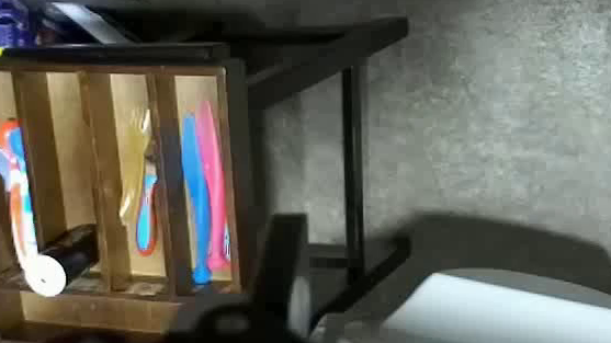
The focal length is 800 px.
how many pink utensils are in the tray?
there's one pink utensil.
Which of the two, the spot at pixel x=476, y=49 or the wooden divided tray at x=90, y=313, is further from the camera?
the spot at pixel x=476, y=49
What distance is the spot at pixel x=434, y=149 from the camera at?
1.52 meters
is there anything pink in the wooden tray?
yes, there's a long pink utensil in one of its compartments.
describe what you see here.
a wooden tray split into compartments sits on the left, holding colorful utensils and a dark cylinder with a white end. next to it is a dark frame over a plain grey surface. a white object with a rounded edge pokes in at the bottom right.
